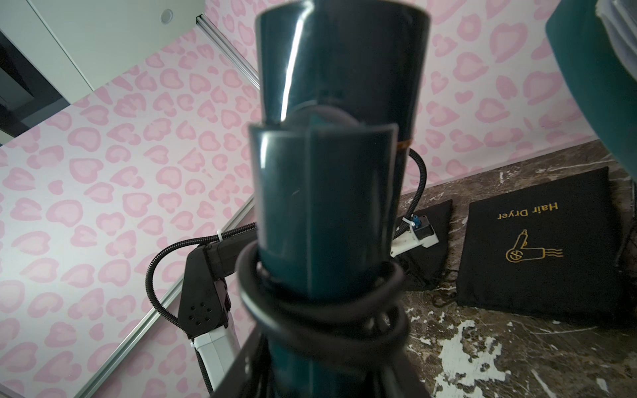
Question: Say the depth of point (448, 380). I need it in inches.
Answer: about 13.7 in

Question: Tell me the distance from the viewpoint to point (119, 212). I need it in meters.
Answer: about 0.644 m

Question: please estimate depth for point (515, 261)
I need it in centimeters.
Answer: about 38.5 cm

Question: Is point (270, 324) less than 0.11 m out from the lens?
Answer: yes

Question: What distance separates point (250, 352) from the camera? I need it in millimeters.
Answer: about 70 mm

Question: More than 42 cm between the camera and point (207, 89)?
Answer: yes

